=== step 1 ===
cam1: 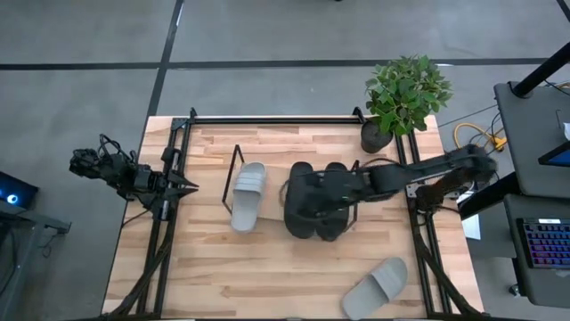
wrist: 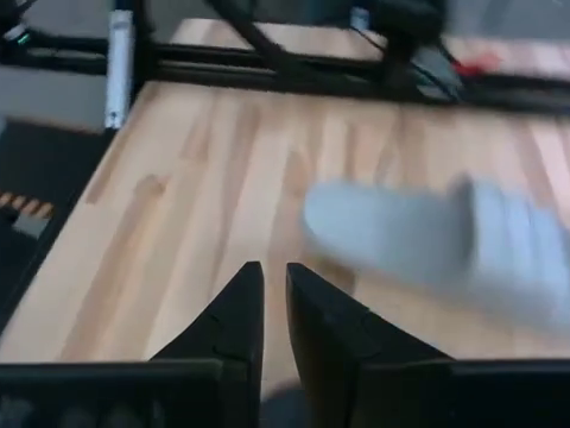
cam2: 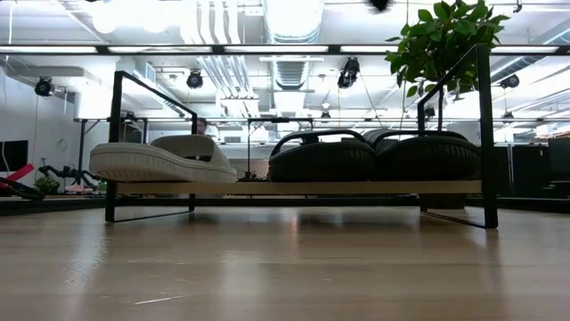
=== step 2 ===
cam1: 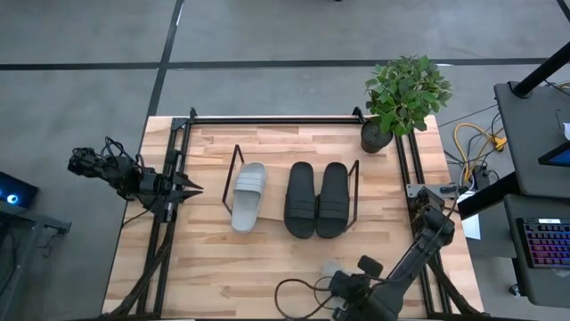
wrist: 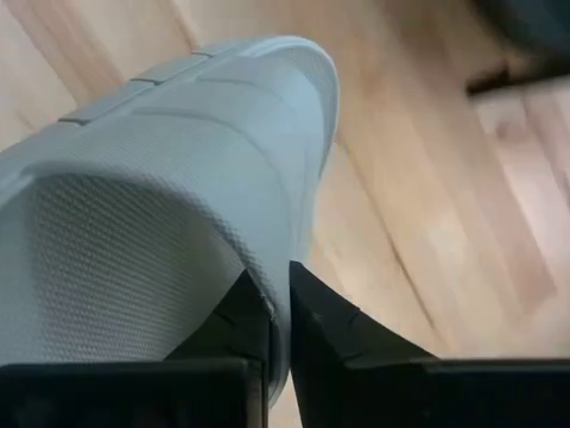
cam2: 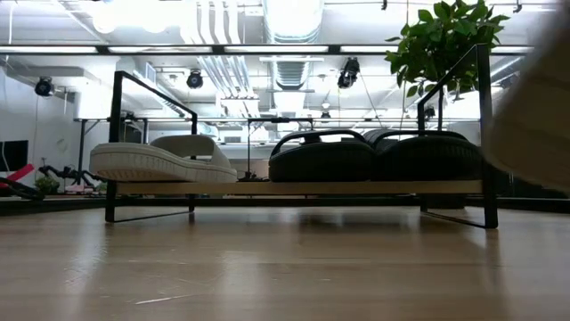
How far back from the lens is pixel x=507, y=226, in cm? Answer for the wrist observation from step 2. 28.1 cm
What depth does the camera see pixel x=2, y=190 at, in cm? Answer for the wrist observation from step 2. 8.0 cm
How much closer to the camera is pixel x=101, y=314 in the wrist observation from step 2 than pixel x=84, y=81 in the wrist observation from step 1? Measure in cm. 45.9 cm
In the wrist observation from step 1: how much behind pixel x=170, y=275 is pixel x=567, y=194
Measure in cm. 8.8 cm
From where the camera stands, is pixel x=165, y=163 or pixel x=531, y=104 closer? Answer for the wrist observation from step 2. pixel x=165, y=163
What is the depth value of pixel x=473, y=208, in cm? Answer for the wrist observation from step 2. 27.0 cm
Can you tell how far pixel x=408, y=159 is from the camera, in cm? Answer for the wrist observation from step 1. 50.1 cm
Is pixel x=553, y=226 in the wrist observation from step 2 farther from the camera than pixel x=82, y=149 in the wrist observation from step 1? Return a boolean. false
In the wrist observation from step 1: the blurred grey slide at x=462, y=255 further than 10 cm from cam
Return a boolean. true
